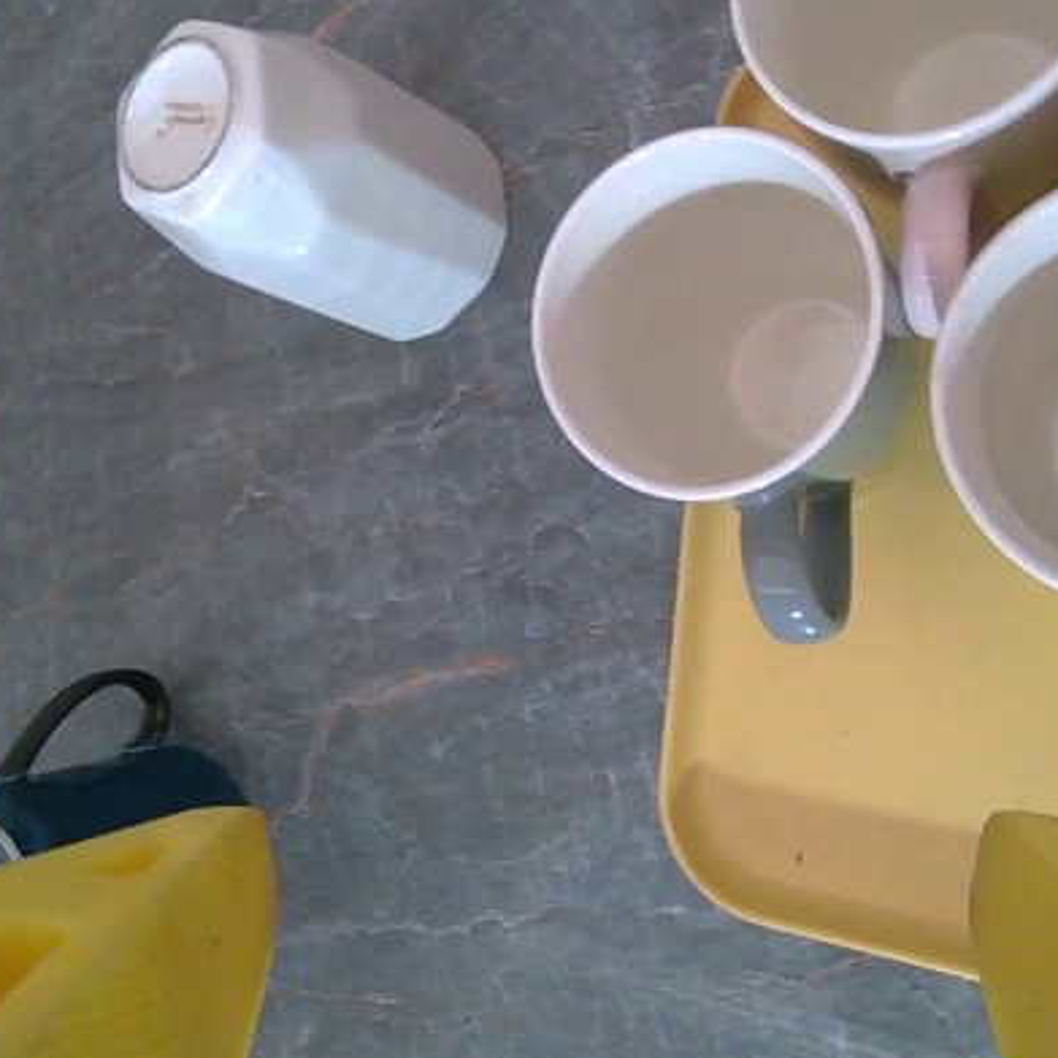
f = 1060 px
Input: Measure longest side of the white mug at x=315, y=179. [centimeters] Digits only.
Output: 12.6
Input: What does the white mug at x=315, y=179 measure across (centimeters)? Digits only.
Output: 7.4
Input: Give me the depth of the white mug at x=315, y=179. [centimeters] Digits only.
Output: 30.0
